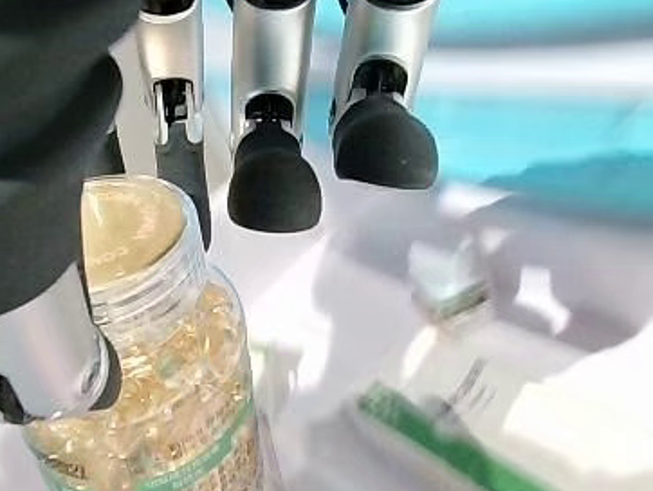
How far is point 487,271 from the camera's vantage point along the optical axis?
0.39 m

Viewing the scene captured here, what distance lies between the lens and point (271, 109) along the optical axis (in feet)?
0.46

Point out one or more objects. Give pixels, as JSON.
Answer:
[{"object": "capsule bottle", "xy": [157, 419]}]

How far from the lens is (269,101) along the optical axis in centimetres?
13.8

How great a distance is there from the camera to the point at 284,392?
38.6 centimetres
